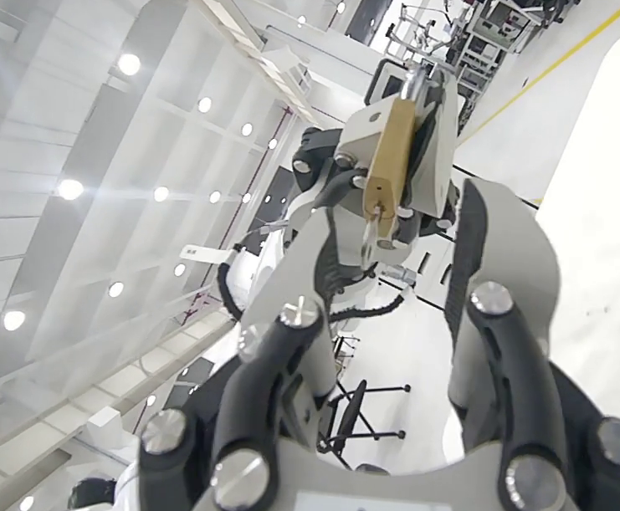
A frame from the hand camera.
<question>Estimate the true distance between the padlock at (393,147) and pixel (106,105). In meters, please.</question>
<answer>Approx. 4.76 m</answer>
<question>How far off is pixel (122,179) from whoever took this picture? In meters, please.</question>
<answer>Approx. 4.70 m</answer>
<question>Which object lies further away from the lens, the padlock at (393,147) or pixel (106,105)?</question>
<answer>Pixel (106,105)</answer>
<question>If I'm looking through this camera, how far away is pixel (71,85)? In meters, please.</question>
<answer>Approx. 3.68 m</answer>
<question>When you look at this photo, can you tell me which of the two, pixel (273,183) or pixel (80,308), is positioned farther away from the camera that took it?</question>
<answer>Pixel (273,183)</answer>
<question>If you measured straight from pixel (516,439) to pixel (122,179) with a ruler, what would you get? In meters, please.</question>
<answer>Approx. 5.16 m</answer>
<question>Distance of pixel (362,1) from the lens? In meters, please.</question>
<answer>Approx. 6.25 m</answer>
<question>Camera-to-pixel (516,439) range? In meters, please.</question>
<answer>Approx. 0.06 m</answer>
